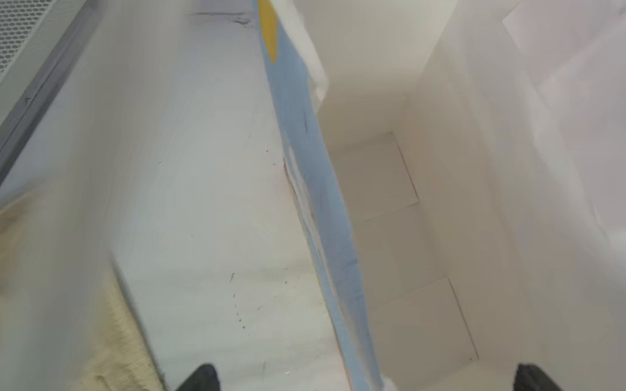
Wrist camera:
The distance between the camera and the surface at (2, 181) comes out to 0.371 meters.
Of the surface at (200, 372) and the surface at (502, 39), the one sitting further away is the surface at (502, 39).
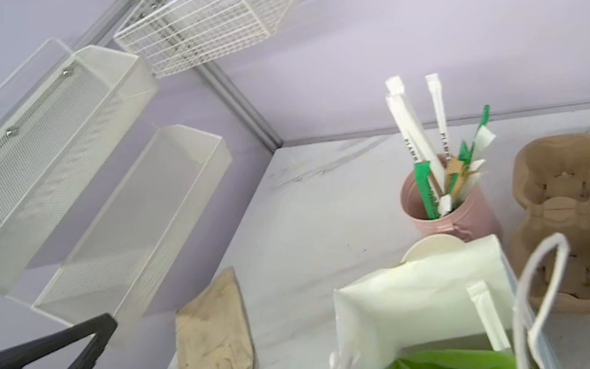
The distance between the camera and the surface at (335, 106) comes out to 0.822 meters.
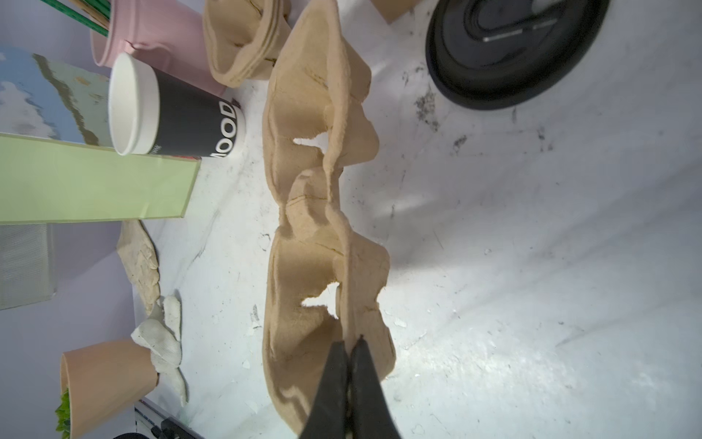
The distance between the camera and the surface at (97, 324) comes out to 0.575 meters.
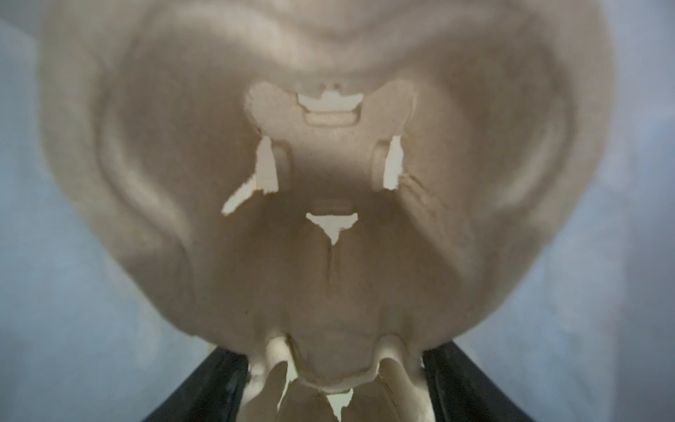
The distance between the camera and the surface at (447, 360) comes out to 0.075 meters.
